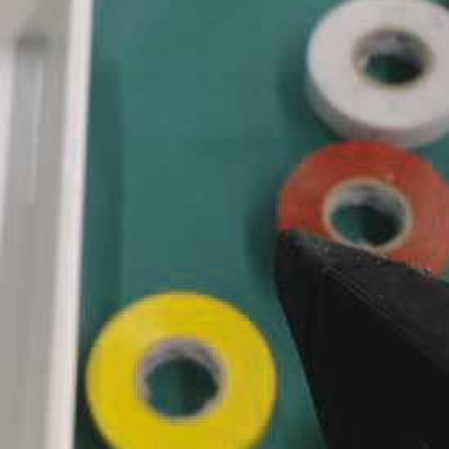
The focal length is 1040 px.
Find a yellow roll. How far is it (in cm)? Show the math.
Position in the image: (133, 415)
Opposite edges: (86, 387), (276, 387)
Apparent size = 276 - 86 = 190 px
Actual size ≈ 7.4 cm
Depth = focal length · actual size / apparent size = 1040 · 7.4 / 190 = 40.5 cm
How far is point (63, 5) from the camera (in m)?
0.491
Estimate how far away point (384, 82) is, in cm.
48.8
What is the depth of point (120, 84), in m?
0.505
